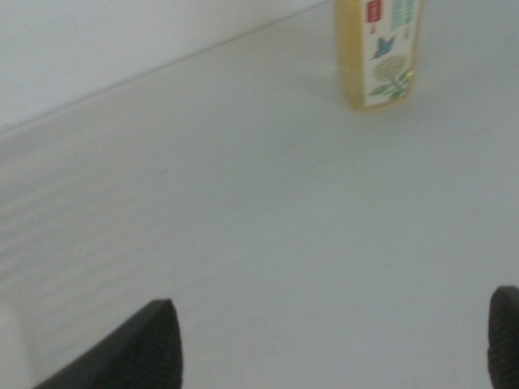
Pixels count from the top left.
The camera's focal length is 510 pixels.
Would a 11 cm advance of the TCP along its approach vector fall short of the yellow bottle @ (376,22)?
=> Yep.
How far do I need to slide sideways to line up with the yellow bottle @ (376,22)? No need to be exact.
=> 3 cm to the right.
